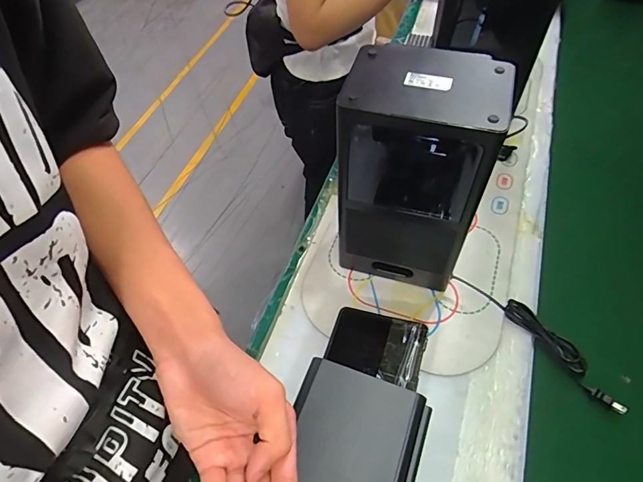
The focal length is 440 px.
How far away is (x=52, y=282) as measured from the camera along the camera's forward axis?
255 mm

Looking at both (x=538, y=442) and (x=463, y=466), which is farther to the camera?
(x=538, y=442)

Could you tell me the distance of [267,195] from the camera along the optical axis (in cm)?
192.2

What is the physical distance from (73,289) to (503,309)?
634mm

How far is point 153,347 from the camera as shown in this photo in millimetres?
321

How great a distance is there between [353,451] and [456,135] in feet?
1.167

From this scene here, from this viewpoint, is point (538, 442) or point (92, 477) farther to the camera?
point (538, 442)

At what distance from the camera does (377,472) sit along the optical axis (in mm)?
434

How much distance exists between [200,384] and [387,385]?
23.8 cm

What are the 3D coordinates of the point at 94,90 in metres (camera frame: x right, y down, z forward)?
(-0.172, -0.114, 0.332)

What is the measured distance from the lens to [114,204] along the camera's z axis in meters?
0.336

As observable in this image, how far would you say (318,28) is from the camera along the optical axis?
727mm

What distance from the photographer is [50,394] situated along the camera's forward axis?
0.826 feet

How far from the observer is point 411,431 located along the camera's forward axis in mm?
465

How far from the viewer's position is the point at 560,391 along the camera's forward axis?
67.1 centimetres

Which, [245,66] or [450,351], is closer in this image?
[450,351]

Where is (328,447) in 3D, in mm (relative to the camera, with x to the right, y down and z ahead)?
(7, 214, 453)

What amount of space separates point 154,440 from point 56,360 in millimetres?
119

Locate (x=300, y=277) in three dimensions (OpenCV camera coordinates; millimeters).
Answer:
(-38, 67, 792)

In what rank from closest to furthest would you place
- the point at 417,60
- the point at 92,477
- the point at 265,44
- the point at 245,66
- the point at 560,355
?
the point at 92,477
the point at 417,60
the point at 560,355
the point at 265,44
the point at 245,66

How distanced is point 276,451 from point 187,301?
122 mm

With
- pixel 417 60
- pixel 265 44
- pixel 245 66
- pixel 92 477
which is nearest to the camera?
pixel 92 477

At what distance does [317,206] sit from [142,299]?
589mm
